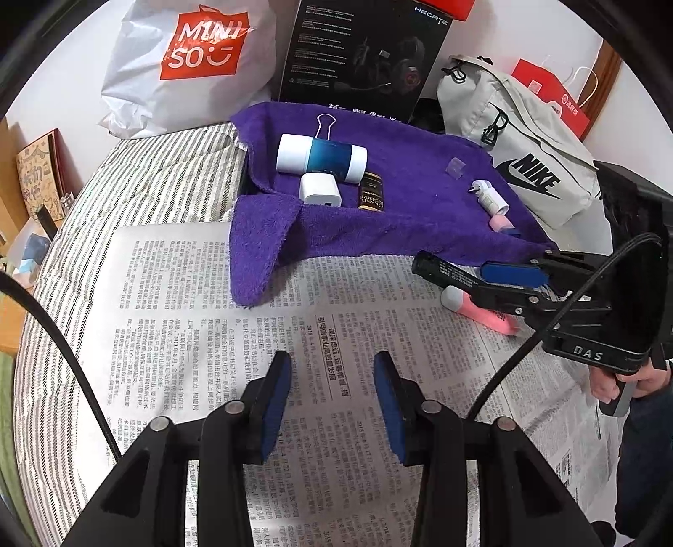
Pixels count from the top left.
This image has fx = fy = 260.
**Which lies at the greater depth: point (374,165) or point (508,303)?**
Point (374,165)

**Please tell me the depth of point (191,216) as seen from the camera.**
17.2 cm

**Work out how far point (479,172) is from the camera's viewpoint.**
30.7 cm

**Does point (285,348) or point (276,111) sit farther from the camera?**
Point (276,111)

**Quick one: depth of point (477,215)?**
25.7 cm

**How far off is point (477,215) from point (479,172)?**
11.3 cm

